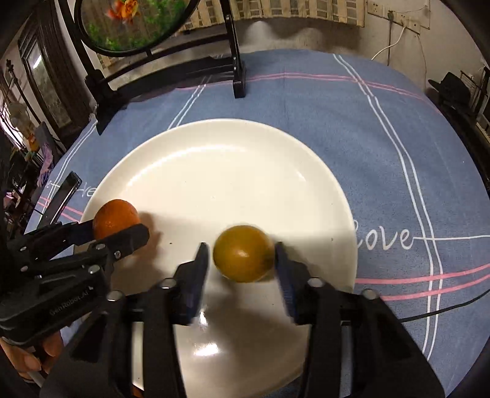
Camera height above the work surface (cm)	14.6
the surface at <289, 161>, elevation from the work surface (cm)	2.3
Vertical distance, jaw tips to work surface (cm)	1.9
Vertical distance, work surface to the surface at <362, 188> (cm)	0.0
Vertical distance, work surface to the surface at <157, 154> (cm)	3.0
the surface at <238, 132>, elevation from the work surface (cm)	2.9
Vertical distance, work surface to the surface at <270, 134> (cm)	3.2
